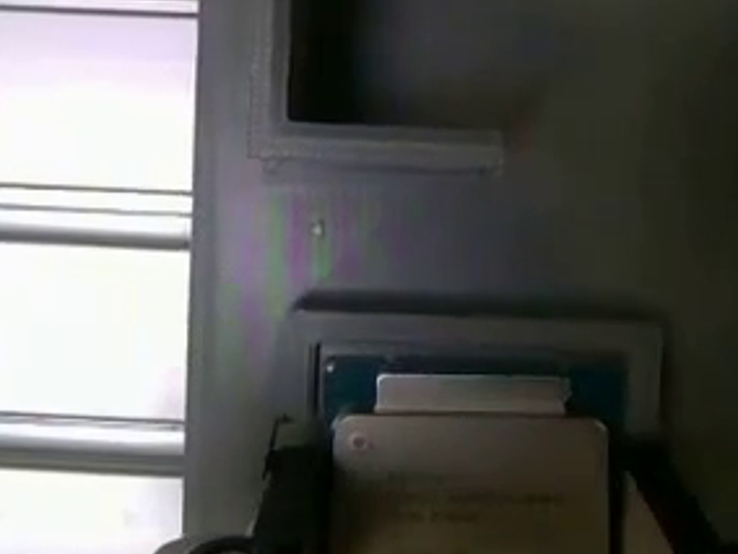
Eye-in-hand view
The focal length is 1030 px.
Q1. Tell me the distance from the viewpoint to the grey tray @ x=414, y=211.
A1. The grey tray @ x=414, y=211 has a depth from the camera of 16.8 cm.

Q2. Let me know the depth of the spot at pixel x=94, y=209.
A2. In camera coordinates, the spot at pixel x=94, y=209 has a depth of 17.7 cm.

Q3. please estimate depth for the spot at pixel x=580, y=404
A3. Looking through the camera, the spot at pixel x=580, y=404 is about 16.1 cm away.

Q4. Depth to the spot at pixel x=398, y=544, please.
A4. Relative to the camera, the spot at pixel x=398, y=544 sits at a depth of 16.1 cm.

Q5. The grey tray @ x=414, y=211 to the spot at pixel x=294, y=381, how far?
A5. Taking depth into account, the grey tray @ x=414, y=211 and the spot at pixel x=294, y=381 are 3.3 cm apart.

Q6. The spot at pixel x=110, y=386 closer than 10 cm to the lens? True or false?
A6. False.

